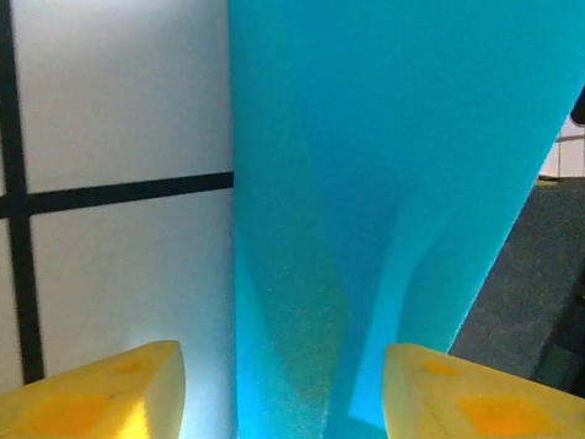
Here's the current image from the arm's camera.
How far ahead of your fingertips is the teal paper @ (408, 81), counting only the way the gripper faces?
3.6 centimetres.
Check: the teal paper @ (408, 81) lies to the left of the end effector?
No.
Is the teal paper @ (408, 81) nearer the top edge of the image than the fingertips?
Yes.
